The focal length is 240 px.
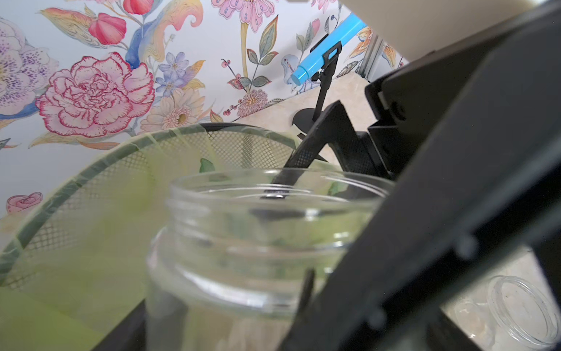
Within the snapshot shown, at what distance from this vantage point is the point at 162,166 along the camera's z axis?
0.205 metres

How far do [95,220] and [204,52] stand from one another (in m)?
0.348

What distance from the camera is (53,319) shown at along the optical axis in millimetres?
159

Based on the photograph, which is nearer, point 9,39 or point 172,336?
point 172,336

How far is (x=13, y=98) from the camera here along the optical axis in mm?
316

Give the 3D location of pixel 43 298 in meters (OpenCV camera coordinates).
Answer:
(-0.141, 0.068, 0.155)

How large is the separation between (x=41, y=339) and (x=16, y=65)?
1.038 feet

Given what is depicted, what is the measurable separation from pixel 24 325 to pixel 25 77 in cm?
31.2

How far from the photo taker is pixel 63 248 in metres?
0.167

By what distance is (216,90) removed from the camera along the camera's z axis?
508mm

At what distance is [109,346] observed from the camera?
6.8 centimetres

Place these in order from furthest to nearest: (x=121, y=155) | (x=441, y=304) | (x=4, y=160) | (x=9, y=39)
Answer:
1. (x=4, y=160)
2. (x=9, y=39)
3. (x=121, y=155)
4. (x=441, y=304)

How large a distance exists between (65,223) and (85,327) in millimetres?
72

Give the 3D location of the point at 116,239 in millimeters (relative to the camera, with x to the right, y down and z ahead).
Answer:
(-130, 47, 202)

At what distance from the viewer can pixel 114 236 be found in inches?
7.88

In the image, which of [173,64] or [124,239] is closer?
[124,239]

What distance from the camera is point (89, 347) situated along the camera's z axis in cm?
18.2

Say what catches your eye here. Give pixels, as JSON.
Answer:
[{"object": "clear jar", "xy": [243, 245]}]
